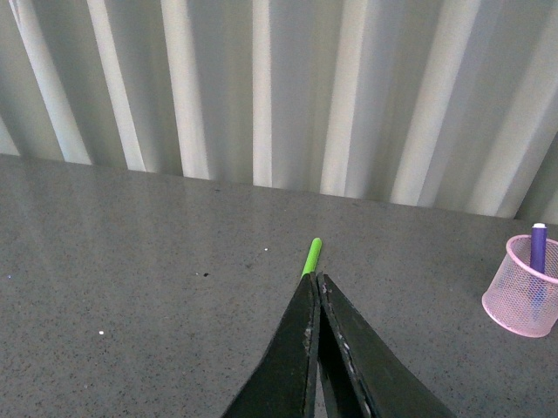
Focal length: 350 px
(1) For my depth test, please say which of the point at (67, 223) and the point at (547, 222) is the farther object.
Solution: The point at (547, 222), I'd say.
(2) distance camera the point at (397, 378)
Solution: Around 2.5 inches.
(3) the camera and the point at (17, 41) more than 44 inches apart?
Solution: nope
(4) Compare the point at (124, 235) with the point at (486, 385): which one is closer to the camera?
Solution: The closer one is the point at (486, 385).
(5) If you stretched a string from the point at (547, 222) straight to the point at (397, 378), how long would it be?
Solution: Close to 31.7 inches.
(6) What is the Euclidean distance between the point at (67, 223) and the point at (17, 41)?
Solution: It's about 14.7 inches.
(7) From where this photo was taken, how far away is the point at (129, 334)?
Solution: 15.9 inches, roughly.
